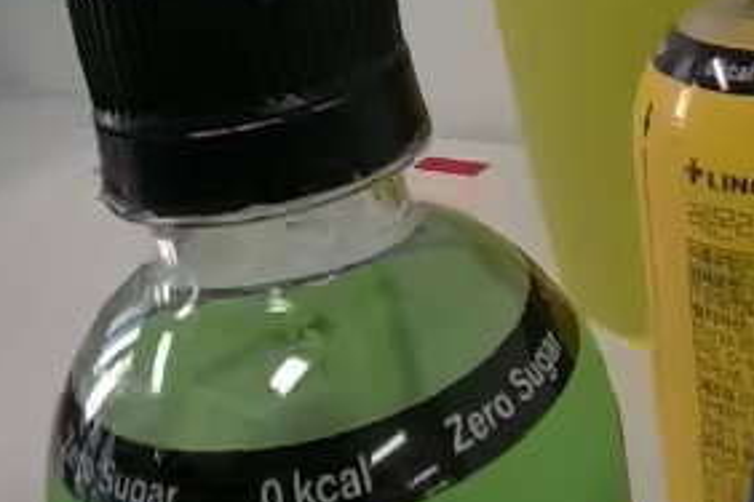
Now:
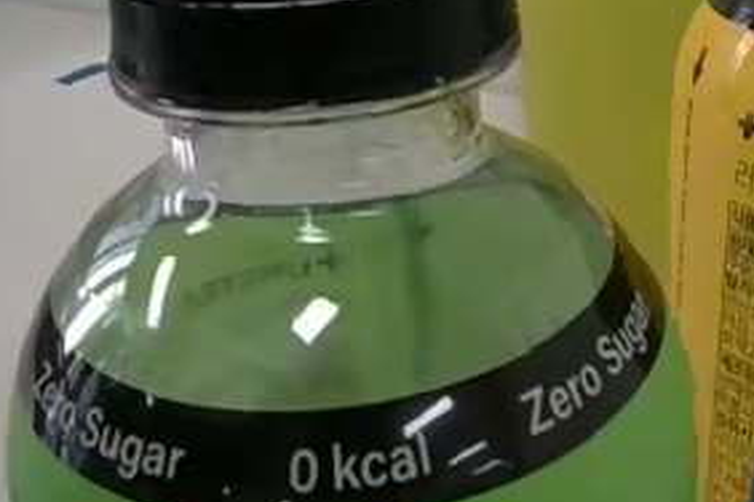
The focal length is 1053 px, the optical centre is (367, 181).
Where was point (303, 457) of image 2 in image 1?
[271, 485]
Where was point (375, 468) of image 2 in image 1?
[328, 489]
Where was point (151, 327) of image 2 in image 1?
[154, 393]
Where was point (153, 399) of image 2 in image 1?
[160, 452]
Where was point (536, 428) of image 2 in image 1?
[459, 447]
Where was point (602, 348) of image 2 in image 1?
[514, 378]
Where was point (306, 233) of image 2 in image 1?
[273, 305]
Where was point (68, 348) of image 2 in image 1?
[88, 416]
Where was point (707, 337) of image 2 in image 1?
[685, 365]
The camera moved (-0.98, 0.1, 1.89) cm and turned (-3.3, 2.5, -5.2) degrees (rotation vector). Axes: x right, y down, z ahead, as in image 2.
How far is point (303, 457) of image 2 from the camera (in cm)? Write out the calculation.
In image 1: (271, 485)
Lens distortion: small
Without the rotation = (271, 485) rotated by (3.3, -2.5, 5.2) degrees = (202, 410)
Parallax in x = 202 − 303 = -101 px
Pixels from centre = 202 − 367 = -165 px
Depth = (focal length × move right − pixels from centre × move ahead) / parallax = (1053 × (-0.98) − (-165) × 1.89) / (-101) = (-1031.94 − (-311.85)) / (-101) = -720.09 / (-101) = 7.1 cm
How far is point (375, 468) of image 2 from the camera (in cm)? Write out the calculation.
In image 1: (328, 489)
Lens distortion: small
Without the rotation = (328, 489) rotated by (3.3, -2.5, 5.2) degrees = (258, 418)
Parallax in x = 258 − 375 = -117 px
Pixels from centre = 258 − 367 = -109 px
Depth = (focal length × move right − pixels from centre × move ahead) / parallax = (1053 × (-0.98) − (-109) × 1.89) / (-117) = (-1031.94 − (-206.01)) / (-117) = -825.93 / (-117) = 7.1 cm
